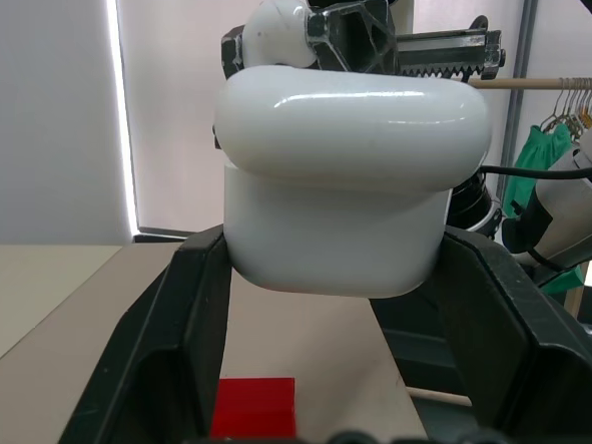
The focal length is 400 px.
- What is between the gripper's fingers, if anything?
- A glossy white rounded object
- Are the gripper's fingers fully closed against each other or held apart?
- Held apart, partly open
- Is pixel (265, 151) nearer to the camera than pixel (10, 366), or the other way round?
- Pixel (265, 151).
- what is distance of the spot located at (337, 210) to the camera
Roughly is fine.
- 0.08 metres.
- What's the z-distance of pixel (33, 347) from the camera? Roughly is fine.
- 0.42 metres.
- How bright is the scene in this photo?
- Well lit
